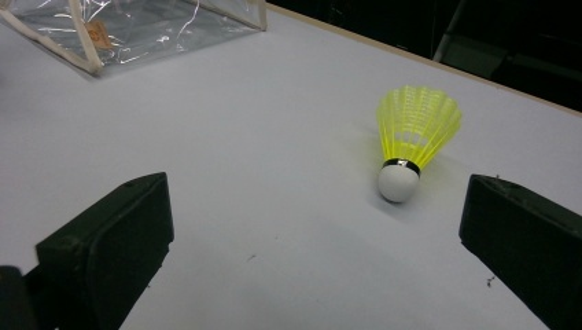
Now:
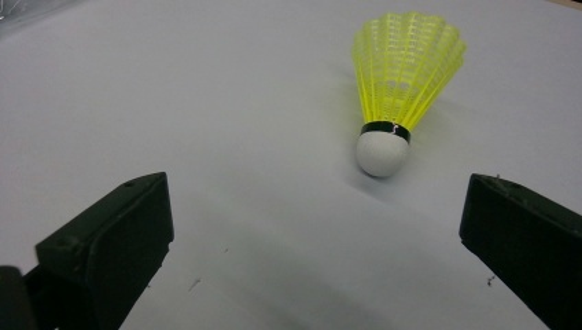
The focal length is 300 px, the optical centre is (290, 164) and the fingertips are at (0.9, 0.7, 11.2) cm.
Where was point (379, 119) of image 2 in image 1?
[397, 156]
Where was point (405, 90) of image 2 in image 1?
[417, 138]
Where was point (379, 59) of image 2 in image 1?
[398, 116]
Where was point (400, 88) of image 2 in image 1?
[413, 137]
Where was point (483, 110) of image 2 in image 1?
[478, 167]
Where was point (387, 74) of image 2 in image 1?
[404, 126]
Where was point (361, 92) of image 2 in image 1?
[383, 139]
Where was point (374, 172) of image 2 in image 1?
[391, 197]
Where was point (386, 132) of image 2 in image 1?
[402, 166]
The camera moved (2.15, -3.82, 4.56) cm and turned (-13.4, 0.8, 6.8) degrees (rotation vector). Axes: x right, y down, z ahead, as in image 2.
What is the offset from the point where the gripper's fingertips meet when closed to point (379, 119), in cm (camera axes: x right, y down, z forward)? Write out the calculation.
In image 1: (397, 156)
Lens distortion: small
Corrected for the turn = (397, 156) rotated by (13.4, -0.8, -6.8) degrees = (390, 71)
Shift in y = 71 - 119 = -48 px
Pixels from centre = 71 - 164 = -93 px
Depth = (focal length * move down - pixels from centre * move ahead) / shift = (300 * (-3.82) - (-93) * 4.56) / (-48) = (-1146 - (-424.08)) / (-48) = -721.92 / (-48) = 15.0 cm
Right of the camera = (x - centre x) * depth / focal length = (379 - 290) * 15.0 / 300 = 4.5 cm
Down from the camera = (y - centre y) * depth / focal length = (119 - 164) * 15.0 / 300 = -2.2 cm
From the fingertips = (right, down, depth) - fingertips = (4.5, -2.2, 15.0) - (0.9, 0.7, 11.2) = (3.6, -2.9, 3.8) cm
Is that point where the fingertips would close? no
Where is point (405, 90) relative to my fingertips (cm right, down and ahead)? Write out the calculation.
In image 1: (417, 138)
Lens distortion: small
Corrected for the turn = (417, 138) rotated by (13.4, -0.8, -6.8) degrees = (411, 49)
Shift in y = 49 - 90 = -41 px
Pixels from centre = 49 - 164 = -115 px
Depth = (focal length * move down - pixels from centre * move ahead) / shift = (300 * (-3.82) - (-115) * 4.56) / (-41) = (-1146 - (-524.4)) / (-41) = -621.6 / (-41) = 15.2 cm
Right of the camera = (x - centre x) * depth / focal length = (405 - 290) * 15.2 / 300 = 5.8 cm
Down from the camera = (y - centre y) * depth / focal length = (90 - 164) * 15.2 / 300 = -3.7 cm
From the fingertips = (right, down, depth) - fingertips = (5.8, -3.7, 15.2) - (0.9, 0.7, 11.2) = (4.9, -4.4, 4.0) cm
Is that point where the fingertips would close? no
